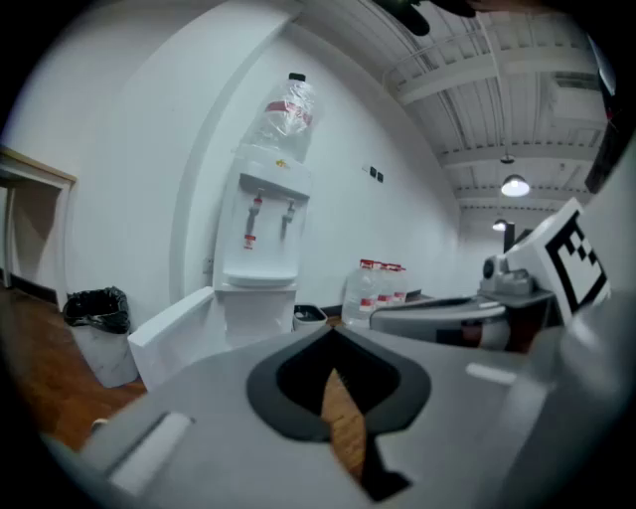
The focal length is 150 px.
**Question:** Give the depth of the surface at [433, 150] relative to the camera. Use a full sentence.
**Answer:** The distance from the camera to the surface at [433, 150] is 90.2 inches.

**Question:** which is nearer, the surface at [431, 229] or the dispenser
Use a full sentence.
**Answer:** Of the two, the surface at [431, 229] and the dispenser, the one nearest the camera is the dispenser.

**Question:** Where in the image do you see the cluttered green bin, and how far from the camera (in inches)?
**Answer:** I'd need a view that shows the cluttered green bin, and this one doesn't.

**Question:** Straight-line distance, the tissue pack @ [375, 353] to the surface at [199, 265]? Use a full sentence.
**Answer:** I don't see the tissue pack anywhere in the frame.

